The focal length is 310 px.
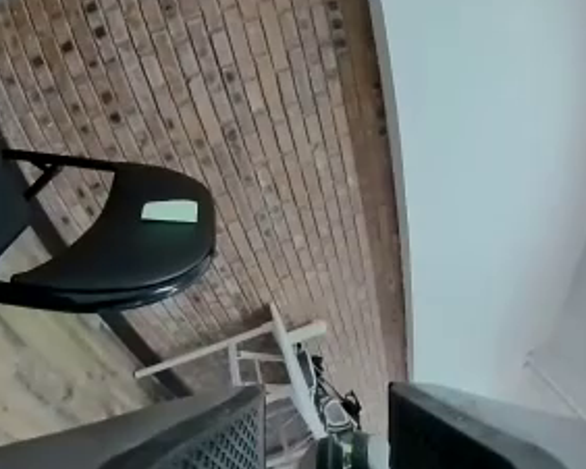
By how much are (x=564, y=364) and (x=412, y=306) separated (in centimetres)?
223.4

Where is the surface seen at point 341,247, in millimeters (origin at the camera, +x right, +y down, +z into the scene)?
(216, 60, 1379)

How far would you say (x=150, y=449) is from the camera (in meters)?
0.066

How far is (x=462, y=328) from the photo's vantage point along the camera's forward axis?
1.753 meters

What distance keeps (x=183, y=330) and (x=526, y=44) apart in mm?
1920

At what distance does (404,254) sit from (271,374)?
0.800 metres

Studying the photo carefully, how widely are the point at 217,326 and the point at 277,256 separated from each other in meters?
0.454

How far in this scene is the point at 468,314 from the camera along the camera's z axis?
169.7 centimetres

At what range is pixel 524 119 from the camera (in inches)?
43.86

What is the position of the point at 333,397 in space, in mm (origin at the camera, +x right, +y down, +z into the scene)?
(183, 782, 1387)

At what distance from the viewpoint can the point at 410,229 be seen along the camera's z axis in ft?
4.101

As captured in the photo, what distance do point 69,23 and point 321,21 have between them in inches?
30.93

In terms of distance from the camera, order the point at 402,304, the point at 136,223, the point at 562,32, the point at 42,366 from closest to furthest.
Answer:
1. the point at 136,223
2. the point at 42,366
3. the point at 562,32
4. the point at 402,304

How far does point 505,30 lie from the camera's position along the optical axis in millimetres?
900

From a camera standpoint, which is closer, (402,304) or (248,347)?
(248,347)

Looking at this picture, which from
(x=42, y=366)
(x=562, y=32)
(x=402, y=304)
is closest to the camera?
(x=42, y=366)

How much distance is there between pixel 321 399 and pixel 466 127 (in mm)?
1334

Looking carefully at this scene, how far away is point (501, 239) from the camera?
1.444m

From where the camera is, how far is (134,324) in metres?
1.299

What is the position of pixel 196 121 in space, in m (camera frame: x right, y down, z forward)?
(-0.320, -0.370, 0.984)

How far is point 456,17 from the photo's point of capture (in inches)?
33.52

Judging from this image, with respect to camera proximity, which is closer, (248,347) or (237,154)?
(237,154)
